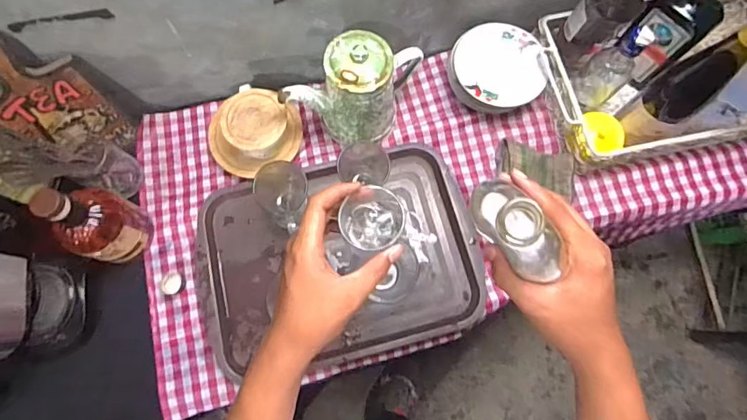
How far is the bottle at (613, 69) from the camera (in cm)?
69.7
